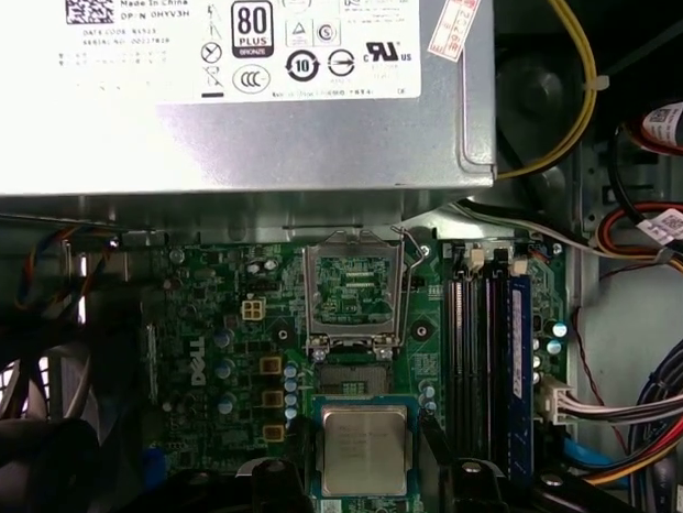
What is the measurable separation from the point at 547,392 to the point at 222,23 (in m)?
0.220

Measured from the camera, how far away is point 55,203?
0.106m

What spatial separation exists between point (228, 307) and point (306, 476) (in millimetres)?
134

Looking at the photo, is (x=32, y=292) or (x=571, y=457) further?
(x=571, y=457)

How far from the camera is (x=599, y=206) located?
24.3 centimetres

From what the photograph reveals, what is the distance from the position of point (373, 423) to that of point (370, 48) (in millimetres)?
117

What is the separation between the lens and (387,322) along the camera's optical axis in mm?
232

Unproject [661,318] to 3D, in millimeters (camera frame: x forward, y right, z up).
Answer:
(254, 189, -37)

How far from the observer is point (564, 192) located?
9.76 inches

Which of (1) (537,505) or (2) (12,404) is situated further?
(2) (12,404)

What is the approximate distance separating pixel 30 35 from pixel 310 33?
0.059m

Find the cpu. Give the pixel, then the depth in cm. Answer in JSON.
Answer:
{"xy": [365, 438], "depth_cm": 15.0}

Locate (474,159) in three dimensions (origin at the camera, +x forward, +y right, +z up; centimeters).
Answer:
(9.4, 2.9, 2.1)

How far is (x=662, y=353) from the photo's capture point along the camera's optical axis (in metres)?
0.254

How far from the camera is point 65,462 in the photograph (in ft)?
0.444

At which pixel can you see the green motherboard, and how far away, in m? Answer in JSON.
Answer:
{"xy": [207, 325], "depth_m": 0.235}

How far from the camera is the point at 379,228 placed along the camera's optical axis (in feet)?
0.785

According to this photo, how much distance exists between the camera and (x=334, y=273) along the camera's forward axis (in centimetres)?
23.6
